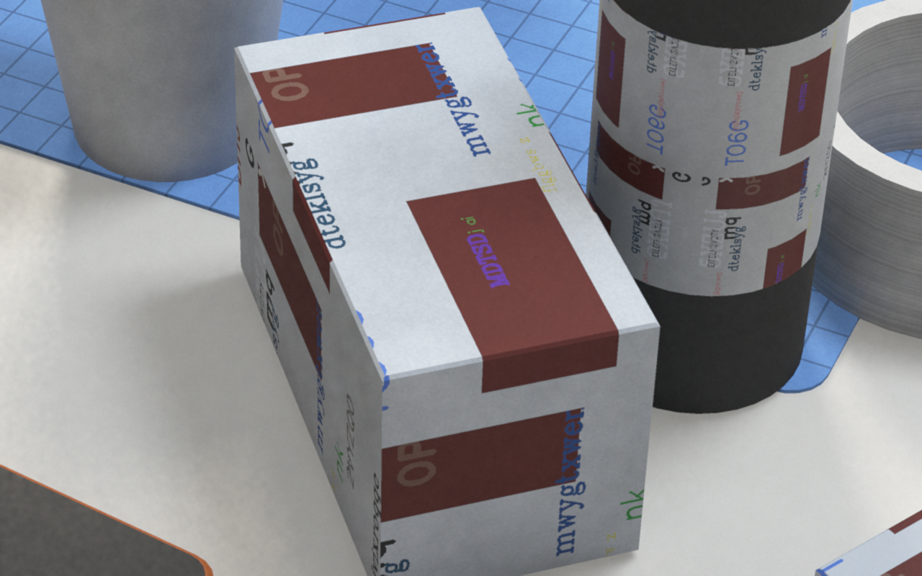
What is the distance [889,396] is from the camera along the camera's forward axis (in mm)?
740

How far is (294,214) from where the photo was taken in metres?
0.687

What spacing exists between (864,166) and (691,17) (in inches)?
3.93

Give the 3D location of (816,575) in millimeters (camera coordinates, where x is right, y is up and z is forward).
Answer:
(81, -66, 654)

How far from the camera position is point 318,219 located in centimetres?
67.0

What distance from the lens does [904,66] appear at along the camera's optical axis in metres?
0.797

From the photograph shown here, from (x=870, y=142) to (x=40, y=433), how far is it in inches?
9.93

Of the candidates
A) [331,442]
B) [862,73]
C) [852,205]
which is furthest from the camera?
[862,73]

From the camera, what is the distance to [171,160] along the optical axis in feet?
2.595

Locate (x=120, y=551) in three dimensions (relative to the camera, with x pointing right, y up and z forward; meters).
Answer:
(-0.081, -0.063, 0.679)

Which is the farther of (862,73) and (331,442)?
(862,73)

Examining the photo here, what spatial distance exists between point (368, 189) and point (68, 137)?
0.161 m

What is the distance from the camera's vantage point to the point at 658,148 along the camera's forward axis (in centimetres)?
68.0

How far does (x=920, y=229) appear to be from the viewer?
0.733 metres

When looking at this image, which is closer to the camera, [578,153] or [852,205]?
[852,205]

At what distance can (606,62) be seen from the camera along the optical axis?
682 mm

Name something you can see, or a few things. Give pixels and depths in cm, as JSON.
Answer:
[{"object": "box", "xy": [442, 300], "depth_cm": 64.9}]

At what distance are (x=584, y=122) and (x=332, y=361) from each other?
0.174 metres
